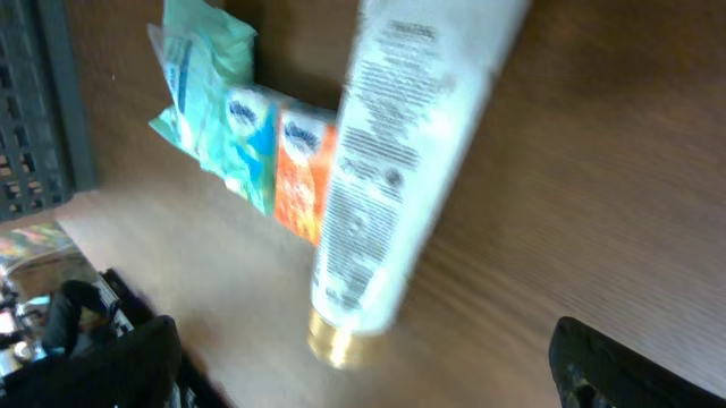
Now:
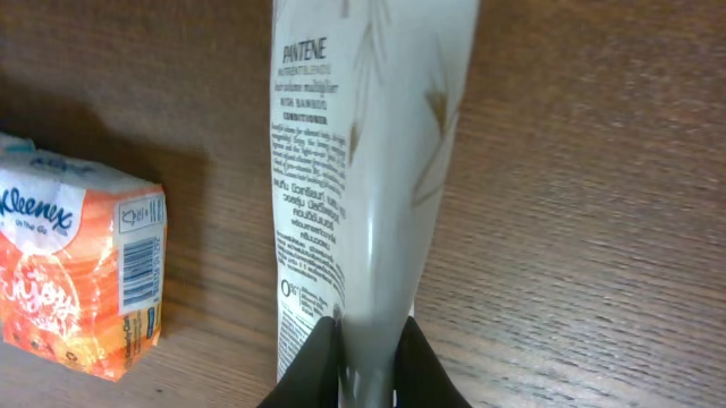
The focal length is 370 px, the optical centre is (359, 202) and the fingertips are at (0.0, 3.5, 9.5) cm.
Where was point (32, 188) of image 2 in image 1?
[300, 121]
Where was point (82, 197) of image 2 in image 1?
[324, 128]
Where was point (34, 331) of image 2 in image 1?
[290, 212]
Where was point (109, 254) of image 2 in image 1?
[331, 163]
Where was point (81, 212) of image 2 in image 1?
[322, 137]
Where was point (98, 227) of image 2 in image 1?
[327, 147]
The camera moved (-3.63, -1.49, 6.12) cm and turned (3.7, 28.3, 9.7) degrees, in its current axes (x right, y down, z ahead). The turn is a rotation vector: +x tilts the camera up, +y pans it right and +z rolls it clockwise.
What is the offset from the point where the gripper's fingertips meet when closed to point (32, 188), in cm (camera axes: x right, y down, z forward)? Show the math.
Match in image 1: (300, 121)
Lens distortion: small, but the point shifts too little to triangulate reliably
Depth by eye ≈ 11.9 cm
Right of the camera ≈ -10.7 cm
Down from the camera ≈ -0.5 cm
Offset = (right, down, depth) − fingertips = (-10.7, -0.5, 11.9) − (0.0, 3.5, 9.5) = (-10.7, -4.0, 2.4) cm
Between the fingers? no
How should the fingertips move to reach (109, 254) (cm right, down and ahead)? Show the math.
Match in image 1: (331, 163)
Lens distortion: small
Corrected for the turn = (331, 163) rotated by (-3.7, -28.3, -9.7) degrees = (118, 206)
Shift in y = 206 − 254 = -48 px
Pixels from centre = 206 − 202 = 4 px
Depth = (focal length × move down − pixels from centre × move ahead) ÷ shift = (370 × (-1.49) − 4 × 6.12) ÷ (-48) = (-551.3 − 24.48) ÷ (-48) = -575.78 ÷ (-48) = 12.0 cm
Right of the camera = (x − centre x) × depth ÷ focal length = (109 − 359) × 12.0 ÷ 370 = -8.1 cm
Down from the camera = (y − centre y) × depth ÷ focal length = (254 − 202) × 12.0 ÷ 370 = 1.7 cm
Offset = (right, down, depth) − fingertips = (-8.1, 1.7, 12.0) − (0.0, 3.5, 9.5) = (-8.1, -1.8, 2.5) cm
Between the fingers? no
